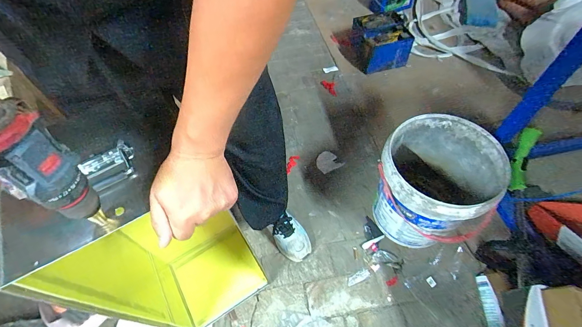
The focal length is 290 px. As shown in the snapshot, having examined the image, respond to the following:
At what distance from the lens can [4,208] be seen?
38.1 centimetres

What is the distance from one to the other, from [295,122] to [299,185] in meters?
0.346

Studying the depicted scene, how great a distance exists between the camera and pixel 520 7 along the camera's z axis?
150.3cm

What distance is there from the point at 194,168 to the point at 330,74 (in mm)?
1333

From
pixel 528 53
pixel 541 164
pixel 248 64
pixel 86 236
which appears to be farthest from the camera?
pixel 528 53

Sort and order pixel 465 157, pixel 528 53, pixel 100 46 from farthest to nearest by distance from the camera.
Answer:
pixel 528 53, pixel 465 157, pixel 100 46

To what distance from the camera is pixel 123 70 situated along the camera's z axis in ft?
1.530

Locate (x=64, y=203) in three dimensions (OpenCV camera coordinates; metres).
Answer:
(-0.236, 0.042, 0.302)

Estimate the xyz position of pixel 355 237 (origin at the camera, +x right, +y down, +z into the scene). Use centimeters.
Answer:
(22.9, 26.5, 103.1)

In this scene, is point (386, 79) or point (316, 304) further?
point (386, 79)

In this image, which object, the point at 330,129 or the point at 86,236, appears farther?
the point at 330,129

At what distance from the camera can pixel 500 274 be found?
880 millimetres

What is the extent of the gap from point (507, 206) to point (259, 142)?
80.9 cm

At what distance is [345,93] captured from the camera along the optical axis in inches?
58.43

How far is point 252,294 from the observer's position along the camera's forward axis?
0.945m

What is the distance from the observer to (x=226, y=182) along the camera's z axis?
0.390 meters

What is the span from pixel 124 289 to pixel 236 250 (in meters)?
0.438

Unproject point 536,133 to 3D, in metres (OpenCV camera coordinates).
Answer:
(0.894, -0.110, 1.056)

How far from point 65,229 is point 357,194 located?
95.7 cm

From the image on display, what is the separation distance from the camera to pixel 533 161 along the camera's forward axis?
43.43 inches

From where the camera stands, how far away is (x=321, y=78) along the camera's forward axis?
1.548 m

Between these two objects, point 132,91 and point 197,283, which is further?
point 197,283

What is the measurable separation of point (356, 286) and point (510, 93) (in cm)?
110.1
